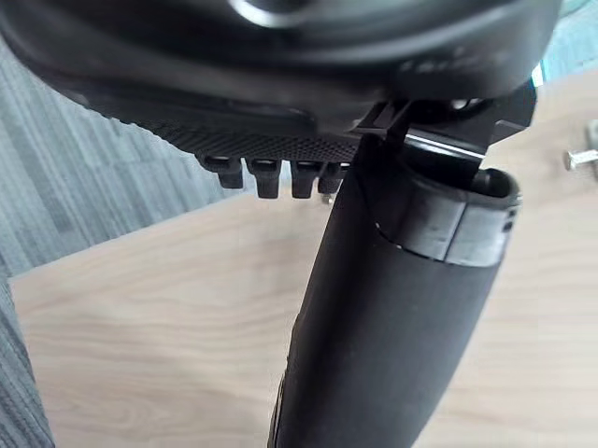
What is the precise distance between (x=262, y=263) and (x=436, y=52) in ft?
0.719

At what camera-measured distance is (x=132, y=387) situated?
0.350m

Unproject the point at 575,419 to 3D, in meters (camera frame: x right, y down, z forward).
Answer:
(0.157, 0.107, 0.162)

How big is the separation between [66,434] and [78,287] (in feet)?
0.901

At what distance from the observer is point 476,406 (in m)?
0.184

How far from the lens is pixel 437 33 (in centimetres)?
3.6

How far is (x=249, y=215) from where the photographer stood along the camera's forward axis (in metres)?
0.243

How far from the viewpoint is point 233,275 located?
0.260 m

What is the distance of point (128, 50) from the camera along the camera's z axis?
0.038 meters

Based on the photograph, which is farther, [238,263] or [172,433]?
[172,433]

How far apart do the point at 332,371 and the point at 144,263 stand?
0.318 meters

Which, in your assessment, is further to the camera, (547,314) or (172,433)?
(172,433)

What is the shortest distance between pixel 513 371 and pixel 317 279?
0.181 meters

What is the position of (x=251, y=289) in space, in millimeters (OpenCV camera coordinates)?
(-53, 46, 252)

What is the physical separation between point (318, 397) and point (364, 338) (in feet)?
0.065

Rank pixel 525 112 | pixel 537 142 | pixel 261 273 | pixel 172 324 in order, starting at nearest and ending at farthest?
pixel 525 112, pixel 537 142, pixel 261 273, pixel 172 324

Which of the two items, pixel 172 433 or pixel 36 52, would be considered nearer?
pixel 36 52

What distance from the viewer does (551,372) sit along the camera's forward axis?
16.4 centimetres

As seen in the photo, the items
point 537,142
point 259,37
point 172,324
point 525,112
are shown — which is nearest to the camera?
point 259,37

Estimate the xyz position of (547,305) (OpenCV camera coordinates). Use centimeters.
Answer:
(13.6, 3.9, 16.1)

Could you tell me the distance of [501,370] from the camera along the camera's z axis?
0.175 m

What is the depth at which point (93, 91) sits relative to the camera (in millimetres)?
46

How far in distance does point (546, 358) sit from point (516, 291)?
0.141 feet
